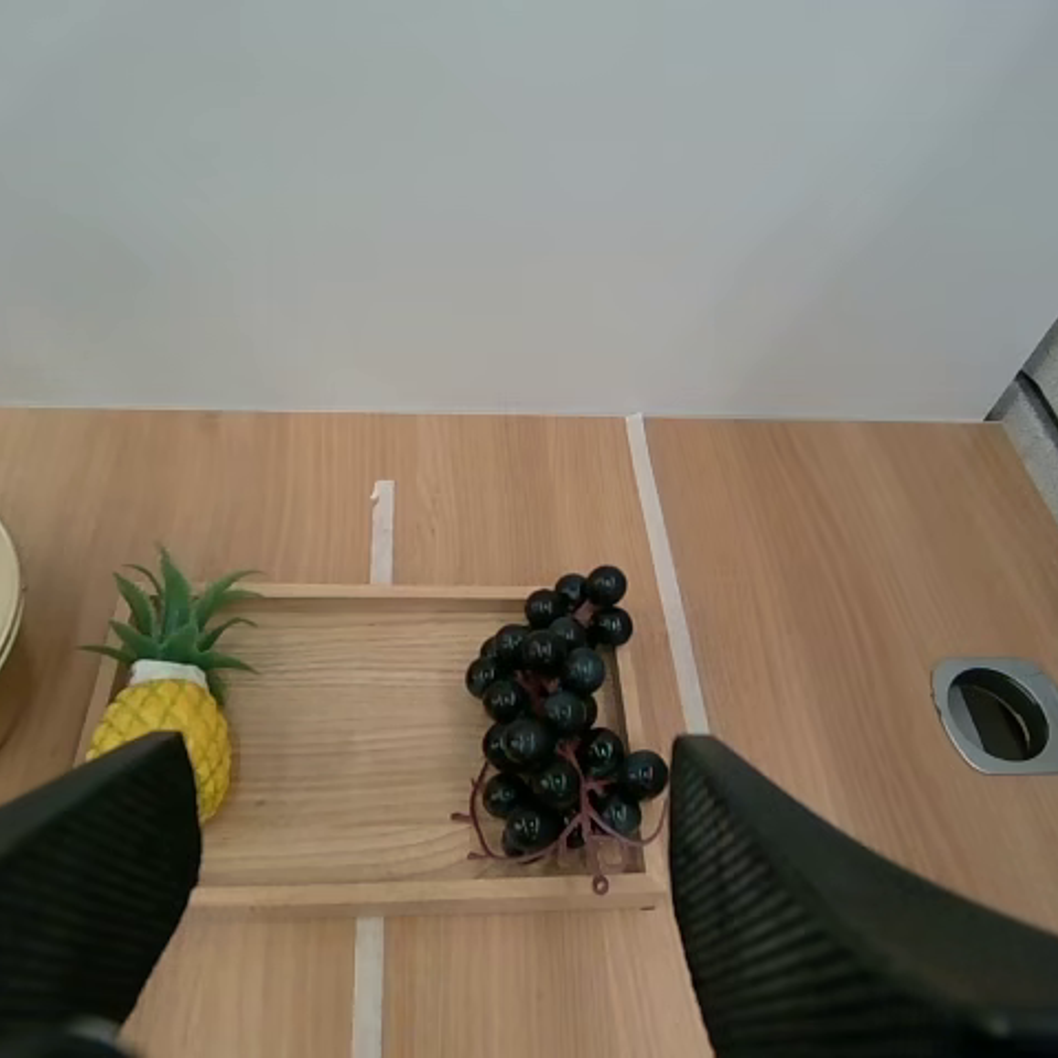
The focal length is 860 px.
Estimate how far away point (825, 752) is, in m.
0.438
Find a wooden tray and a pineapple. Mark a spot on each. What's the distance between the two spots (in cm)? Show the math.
Wooden tray: at (358, 726), depth ≈ 41.4 cm
Pineapple: at (173, 693), depth ≈ 35.9 cm
Gap across the image ≈ 7.2 cm
Depth gap = 41.4 - 35.9 = 5.5 cm
Total distance = √(gap across the image² + depth gap²) = √(7.2² + 5.5²) = 9.1 cm
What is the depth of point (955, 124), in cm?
41.7
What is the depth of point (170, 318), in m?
0.480
